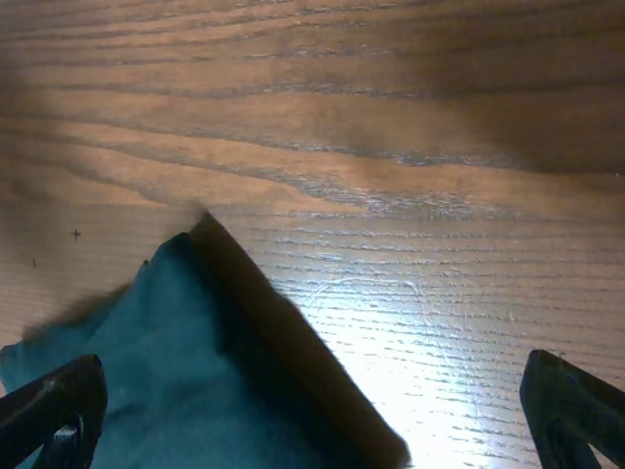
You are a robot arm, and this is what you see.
### Which is nearer to us in this shot, point 389,258 or point 539,103?
A: point 539,103 B: point 389,258
A

### Which is nearer to us in this shot, point 14,357 or point 283,82?
A: point 14,357 B: point 283,82
B

### Which is nearer to us in this shot, point 142,258 or point 623,220?
A: point 623,220 B: point 142,258
A

### Range to point 16,104?
A: 71.3cm B: 34.0cm C: 49.2cm D: 23.5cm
D

### What is the distance between point 16,104 and point 14,357, measured point to point?
A: 8.8cm B: 14.7cm
B

